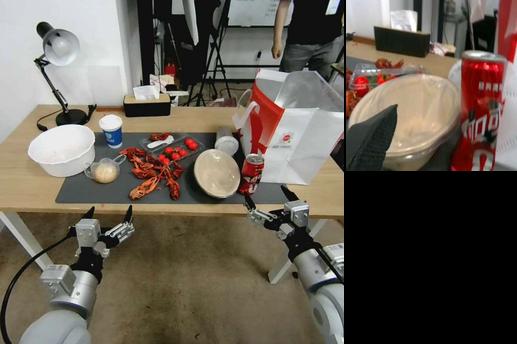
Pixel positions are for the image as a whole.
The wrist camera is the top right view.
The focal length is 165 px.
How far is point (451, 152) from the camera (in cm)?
28.7
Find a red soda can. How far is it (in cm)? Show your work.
Position in the image: (479, 121)
Opposite edges: (461, 120), (499, 124)
Size in pixels = √((499 - 461)² + (124 - 120)²) = 38 px
True size ≈ 4.7 cm
Distance = focal length · true size / size in pixels = 165 · 4.7 / 38 = 20.4 cm
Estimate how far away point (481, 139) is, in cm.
20.2
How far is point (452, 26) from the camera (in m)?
1.759
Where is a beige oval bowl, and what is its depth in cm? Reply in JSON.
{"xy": [413, 112], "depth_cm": 29.3}
